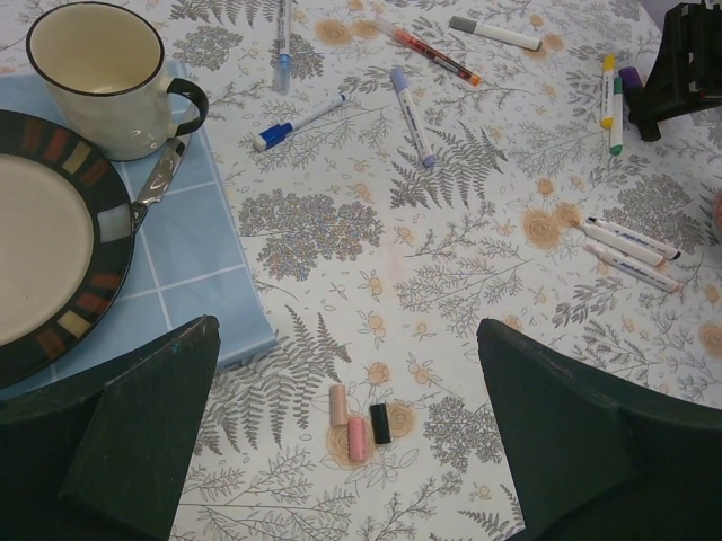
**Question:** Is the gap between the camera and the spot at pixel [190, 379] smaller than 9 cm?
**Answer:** nope

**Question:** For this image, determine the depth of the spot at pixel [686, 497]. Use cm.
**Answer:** The spot at pixel [686, 497] sits about 5.9 cm away.

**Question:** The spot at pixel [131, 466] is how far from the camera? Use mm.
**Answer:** 92 mm or so.

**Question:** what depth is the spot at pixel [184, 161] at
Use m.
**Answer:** 0.393 m, roughly.

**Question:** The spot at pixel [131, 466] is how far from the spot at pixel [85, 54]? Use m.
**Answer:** roughly 0.372 m

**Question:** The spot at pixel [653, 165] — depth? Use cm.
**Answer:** 53.6 cm from the camera.

